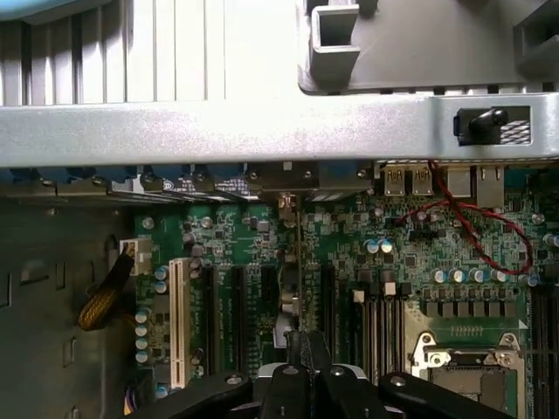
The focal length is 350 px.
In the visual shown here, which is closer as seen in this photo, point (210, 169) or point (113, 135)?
point (113, 135)

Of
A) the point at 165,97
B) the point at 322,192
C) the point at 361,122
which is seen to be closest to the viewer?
the point at 361,122

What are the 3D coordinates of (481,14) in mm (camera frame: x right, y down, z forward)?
(150, -147, 251)

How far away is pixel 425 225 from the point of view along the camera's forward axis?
0.772 feet

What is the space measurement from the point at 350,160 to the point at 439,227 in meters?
0.174

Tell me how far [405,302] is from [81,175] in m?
0.208

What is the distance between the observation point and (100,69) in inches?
10.37

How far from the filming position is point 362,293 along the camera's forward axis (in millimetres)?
220

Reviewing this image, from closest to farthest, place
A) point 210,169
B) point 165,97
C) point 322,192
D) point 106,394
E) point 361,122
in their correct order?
1. point 361,122
2. point 210,169
3. point 322,192
4. point 106,394
5. point 165,97

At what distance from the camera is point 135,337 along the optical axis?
0.253m

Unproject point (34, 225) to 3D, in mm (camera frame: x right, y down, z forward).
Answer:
(-115, 6, 159)

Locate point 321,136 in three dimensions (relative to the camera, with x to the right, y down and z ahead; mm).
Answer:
(11, -20, 89)

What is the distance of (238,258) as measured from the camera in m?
0.242

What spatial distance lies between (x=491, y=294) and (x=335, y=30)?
0.686 feet

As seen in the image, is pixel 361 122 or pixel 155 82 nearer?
pixel 361 122

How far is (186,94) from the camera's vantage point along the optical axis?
0.849ft

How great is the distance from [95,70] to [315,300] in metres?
0.241

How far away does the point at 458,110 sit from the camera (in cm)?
8.9

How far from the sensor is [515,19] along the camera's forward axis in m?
0.250

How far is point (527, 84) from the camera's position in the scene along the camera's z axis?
0.253 meters

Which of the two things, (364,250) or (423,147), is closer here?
(423,147)

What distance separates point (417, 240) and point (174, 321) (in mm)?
175

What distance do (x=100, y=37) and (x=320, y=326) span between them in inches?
10.82
